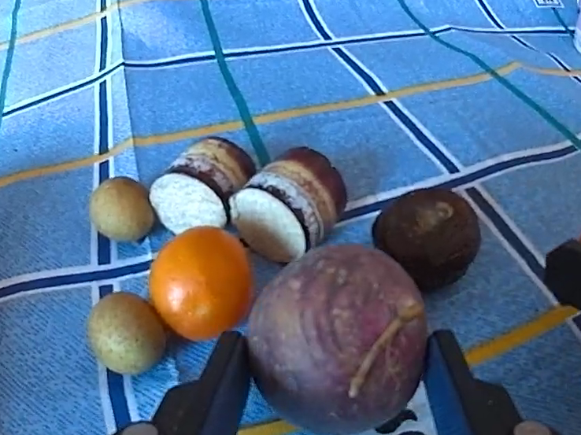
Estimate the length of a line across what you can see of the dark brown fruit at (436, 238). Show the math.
Physical span ≈ 3.5 cm
Opposite edges: (396, 199), (467, 268)
Span in pixels = √((467 - 396)² + (268 - 199)²) = 99 px
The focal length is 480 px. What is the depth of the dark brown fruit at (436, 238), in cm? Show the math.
Distance = focal length · physical span / span in pixels = 480 · 3.5 / 99 = 17.0 cm
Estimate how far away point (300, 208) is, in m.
0.160
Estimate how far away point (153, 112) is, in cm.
24.3
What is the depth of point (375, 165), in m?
0.221
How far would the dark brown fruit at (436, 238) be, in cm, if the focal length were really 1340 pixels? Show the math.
Distance = focal length · physical span / span in pixels = 1340 · 3.5 / 99 = 47.4 cm
